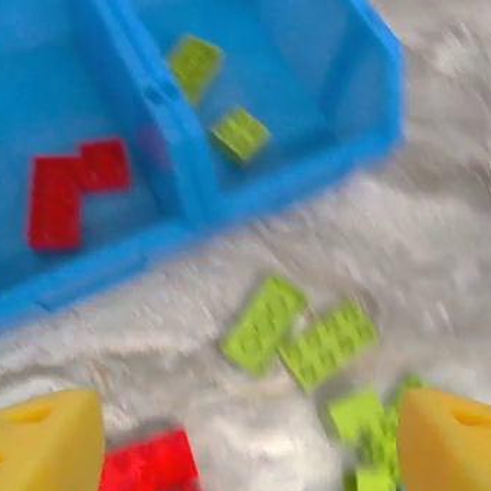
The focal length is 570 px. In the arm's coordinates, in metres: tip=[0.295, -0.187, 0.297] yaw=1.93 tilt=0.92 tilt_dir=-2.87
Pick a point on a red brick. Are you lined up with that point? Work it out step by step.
Red brick: pixel (69, 190)
Spot straight below the gripper: (201, 474)
Error right in the image ≈ -0.098 m
Error up in the image ≈ 0.175 m
Image right, in the arm's axes = (cos(yaw), sin(yaw)) = (cos(1.93), sin(1.93)) = (-0.352, 0.936)
Image up, in the arm's axes = (-sin(yaw), cos(yaw)) = (-0.936, -0.352)
Move = error right × image right + error up × image up = -0.098 × (-0.352, 0.936) + 0.175 × (-0.936, -0.352) = (-0.129, -0.153) m
New position = tip + move = (0.295, -0.187) + (-0.129, -0.153) = (0.166, -0.340) m
Length of the move = √((-0.129)² + (-0.153)²) = 0.200 m
Lined up (within 0.02 m)? 0.200 ≥ 0.02, so no
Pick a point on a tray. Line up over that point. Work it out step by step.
Tray: pixel (357, 20)
Spot straight below the gripper: (201, 474)
Error right in the image ≈ 0.089 m
Error up in the image ≈ 0.267 m
Image right, in the arm's axes = (cos(yaw), sin(yaw)) = (cos(1.93), sin(1.93)) = (-0.352, 0.936)
Image up, in the arm's axes = (-sin(yaw), cos(yaw)) = (-0.936, -0.352)
Move = error right × image right + error up × image up = 0.089 × (-0.352, 0.936) + 0.267 × (-0.936, -0.352) = (-0.281, -0.011) m
New position = tip + move = (0.295, -0.187) + (-0.281, -0.011) = (0.014, -0.198) m
Length of the move = √((-0.281)² + (-0.011)²) = 0.281 m
Already lined up (within 0.02 m)? 0.281 ≥ 0.02, so no
